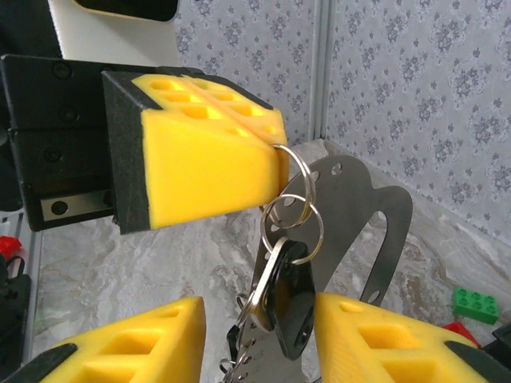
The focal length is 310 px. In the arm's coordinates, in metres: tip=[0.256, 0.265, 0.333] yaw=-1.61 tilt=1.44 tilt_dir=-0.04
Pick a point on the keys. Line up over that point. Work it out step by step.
Keys: at (289, 308)
Going straight down, the gripper lands at: (260, 309)
Offset right in the picture ≈ 0.009 m
Offset up in the picture ≈ 0.002 m
Picture right, in the arm's axes = (cos(yaw), sin(yaw)) = (cos(-1.61), sin(-1.61)) = (-0.039, -0.999)
Picture up, in the arm's axes = (-sin(yaw), cos(yaw)) = (0.999, -0.039)
Move = offset right × picture right + offset up × picture up = 0.009 × (-0.039, -0.999) + 0.002 × (0.999, -0.039) = (0.002, -0.009) m
Target = tip + move = (0.256, 0.265) + (0.002, -0.009) = (0.258, 0.256) m
Distance to move = √(0.002² + (-0.009)²) = 0.009 m
Already lined up (within 0.02 m)? 0.009 < 0.02, so yes
